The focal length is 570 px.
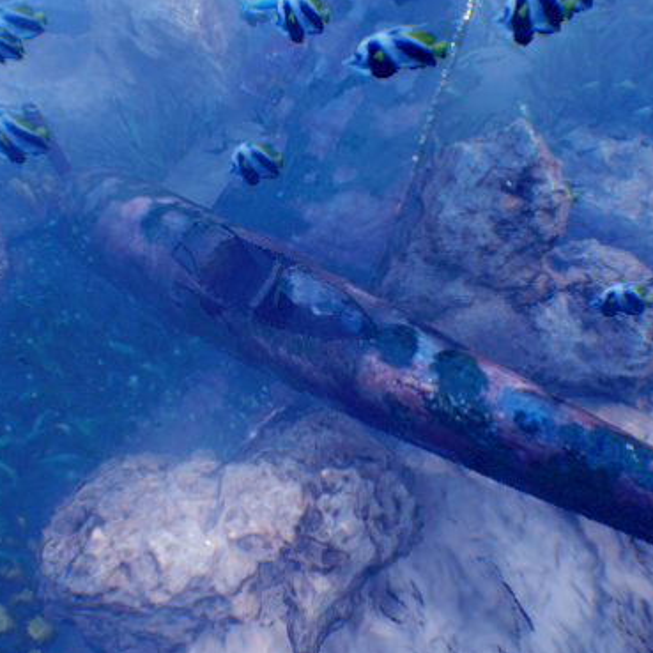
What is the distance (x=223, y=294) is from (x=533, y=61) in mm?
6098

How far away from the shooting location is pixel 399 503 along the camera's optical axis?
17.3 feet

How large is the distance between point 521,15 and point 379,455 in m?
3.85

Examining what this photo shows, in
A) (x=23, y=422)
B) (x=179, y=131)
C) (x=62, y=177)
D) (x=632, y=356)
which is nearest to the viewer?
(x=632, y=356)

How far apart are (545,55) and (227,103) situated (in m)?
5.26

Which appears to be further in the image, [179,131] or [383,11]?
[179,131]

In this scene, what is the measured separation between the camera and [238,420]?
6.35m

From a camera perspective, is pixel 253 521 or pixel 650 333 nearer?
pixel 253 521

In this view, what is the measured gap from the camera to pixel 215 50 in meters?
9.44

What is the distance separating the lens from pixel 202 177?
8776 millimetres

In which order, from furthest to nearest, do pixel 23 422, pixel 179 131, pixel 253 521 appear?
pixel 179 131, pixel 23 422, pixel 253 521

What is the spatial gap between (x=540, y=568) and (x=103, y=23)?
396 inches

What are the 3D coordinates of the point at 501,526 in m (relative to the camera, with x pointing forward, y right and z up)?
(5.10, 1.48, -1.69)

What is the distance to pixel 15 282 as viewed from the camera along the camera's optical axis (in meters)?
7.75

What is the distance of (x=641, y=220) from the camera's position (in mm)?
7654

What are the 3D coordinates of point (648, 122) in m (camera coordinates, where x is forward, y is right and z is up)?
(8.34, 4.71, 3.02)

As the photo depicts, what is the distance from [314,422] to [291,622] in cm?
174

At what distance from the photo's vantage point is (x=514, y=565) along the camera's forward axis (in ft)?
16.1

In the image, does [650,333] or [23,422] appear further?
[23,422]

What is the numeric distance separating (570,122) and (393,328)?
587 centimetres

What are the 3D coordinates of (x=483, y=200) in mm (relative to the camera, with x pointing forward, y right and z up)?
(5451, 1502, 1229)

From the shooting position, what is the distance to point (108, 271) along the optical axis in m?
7.00

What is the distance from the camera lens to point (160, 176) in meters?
8.91
